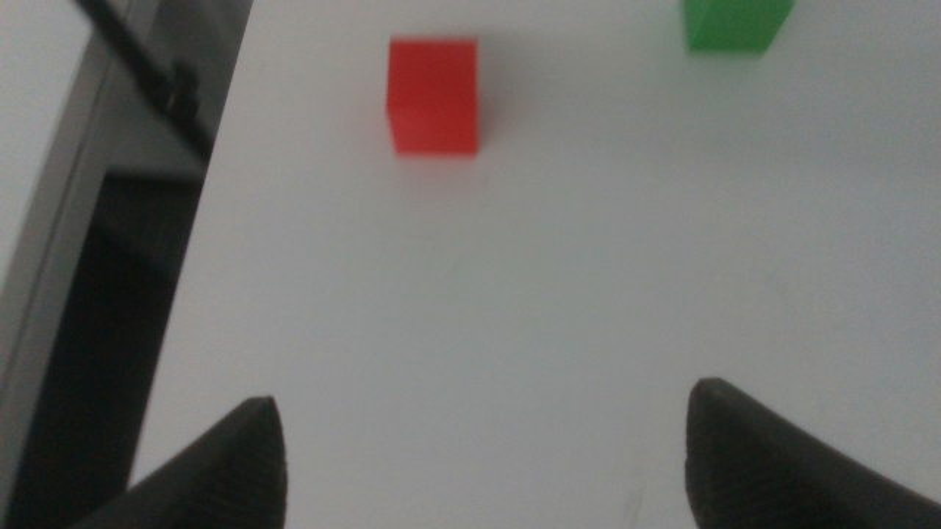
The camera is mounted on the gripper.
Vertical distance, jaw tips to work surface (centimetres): 23.3
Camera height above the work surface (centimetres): 35.5
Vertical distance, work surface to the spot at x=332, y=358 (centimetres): 0.0
